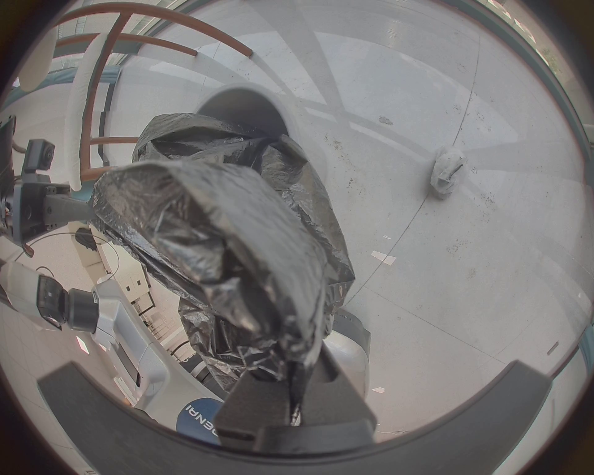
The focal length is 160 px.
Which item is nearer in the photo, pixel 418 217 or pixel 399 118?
pixel 399 118

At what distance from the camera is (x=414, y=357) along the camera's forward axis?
458mm

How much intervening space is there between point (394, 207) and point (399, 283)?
0.683 feet

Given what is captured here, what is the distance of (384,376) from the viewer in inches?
21.89

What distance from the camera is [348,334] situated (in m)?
0.270

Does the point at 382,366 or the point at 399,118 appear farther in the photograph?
the point at 382,366

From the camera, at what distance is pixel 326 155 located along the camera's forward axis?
0.347 m

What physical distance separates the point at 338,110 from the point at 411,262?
40.5cm

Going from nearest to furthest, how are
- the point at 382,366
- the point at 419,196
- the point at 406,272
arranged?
the point at 419,196, the point at 406,272, the point at 382,366

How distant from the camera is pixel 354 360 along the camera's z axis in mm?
274

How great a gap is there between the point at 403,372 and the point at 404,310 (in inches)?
16.19

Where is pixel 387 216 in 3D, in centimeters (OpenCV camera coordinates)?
(21.1, -5.7, 34.5)

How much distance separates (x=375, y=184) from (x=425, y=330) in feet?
1.620

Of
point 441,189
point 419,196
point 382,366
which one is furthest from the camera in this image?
point 382,366

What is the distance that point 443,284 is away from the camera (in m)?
0.336

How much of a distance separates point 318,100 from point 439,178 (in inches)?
12.15

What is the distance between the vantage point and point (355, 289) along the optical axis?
1.475 feet

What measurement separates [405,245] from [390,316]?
24.2 centimetres

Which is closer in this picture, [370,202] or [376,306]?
[370,202]

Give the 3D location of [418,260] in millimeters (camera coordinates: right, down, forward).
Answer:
(304, 48, 347)

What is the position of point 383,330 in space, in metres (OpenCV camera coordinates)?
(0.290, 0.304, 0.465)

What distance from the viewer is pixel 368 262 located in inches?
15.89

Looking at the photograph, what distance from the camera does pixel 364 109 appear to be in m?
0.275
